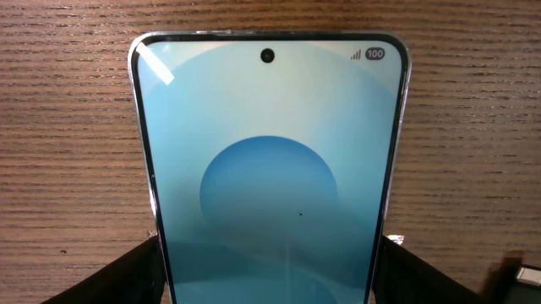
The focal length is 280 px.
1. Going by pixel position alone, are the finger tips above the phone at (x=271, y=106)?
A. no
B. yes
A
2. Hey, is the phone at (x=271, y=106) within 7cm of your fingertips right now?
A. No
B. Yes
B
